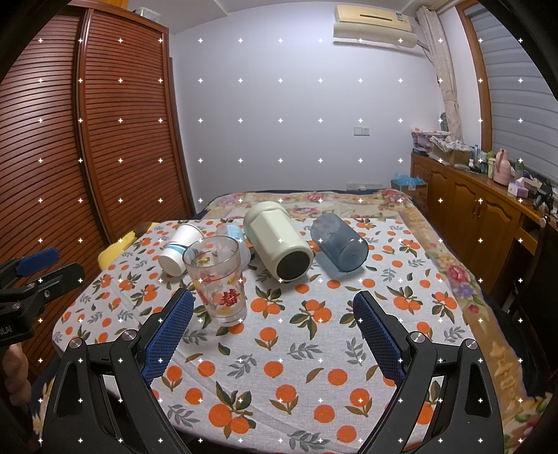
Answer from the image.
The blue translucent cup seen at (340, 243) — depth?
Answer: Depth: 31.8 cm.
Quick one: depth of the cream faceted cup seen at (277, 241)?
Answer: Approximately 30.9 cm.
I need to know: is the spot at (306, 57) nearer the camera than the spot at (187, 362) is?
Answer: Nope.
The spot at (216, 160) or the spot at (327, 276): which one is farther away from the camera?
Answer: The spot at (216, 160) is further away.
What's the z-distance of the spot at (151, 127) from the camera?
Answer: I'd say 99.5 cm.
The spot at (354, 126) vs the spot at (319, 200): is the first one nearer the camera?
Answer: Nope.
